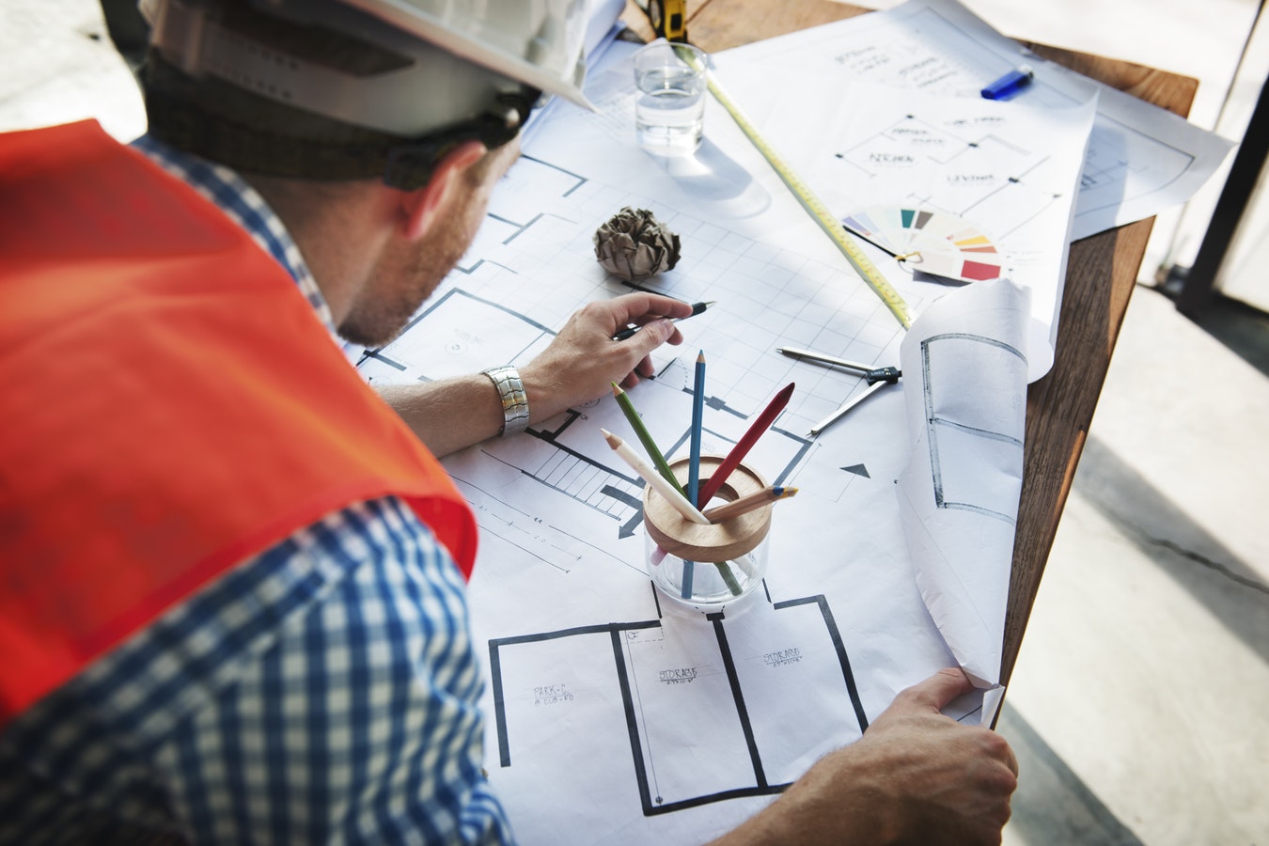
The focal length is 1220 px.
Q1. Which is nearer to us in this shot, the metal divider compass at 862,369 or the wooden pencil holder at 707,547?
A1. the wooden pencil holder

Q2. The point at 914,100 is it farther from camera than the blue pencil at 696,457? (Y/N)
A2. Y

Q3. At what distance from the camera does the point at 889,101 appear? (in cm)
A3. 124.7 cm

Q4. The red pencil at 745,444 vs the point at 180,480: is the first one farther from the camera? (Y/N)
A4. Y

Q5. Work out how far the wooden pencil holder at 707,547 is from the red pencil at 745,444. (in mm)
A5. 78 mm

